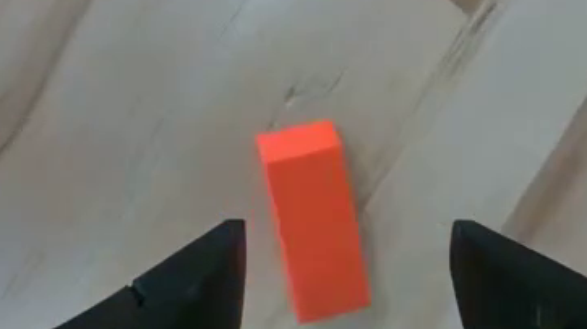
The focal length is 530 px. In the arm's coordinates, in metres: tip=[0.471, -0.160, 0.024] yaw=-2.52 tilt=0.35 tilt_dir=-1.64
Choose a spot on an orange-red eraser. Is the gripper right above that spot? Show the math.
Orange-red eraser: at (315, 219)
Spot straight below the gripper: (327, 222)
Error right in the picture ≈ -0.003 m
Error up in the picture ≈ 0.001 m
Picture right, in the arm's axes = (cos(yaw), sin(yaw)) = (cos(-2.52), sin(-2.52)) = (-0.813, -0.582)
Picture up, in the arm's axes = (-sin(yaw), cos(yaw)) = (0.582, -0.813)
Move = error right * picture right + error up * picture up = -0.003 * (-0.813, -0.582) + 0.001 * (0.582, -0.813) = (0.003, 0.001) m
Goal = tip + move = (0.471, -0.160) + (0.003, 0.001) = (0.474, -0.159) m
Distance to move = sqrt(0.003^2 + 0.001^2) = 0.003 m
Lined up (within 0.02 m)? 0.003 < 0.02, so yes
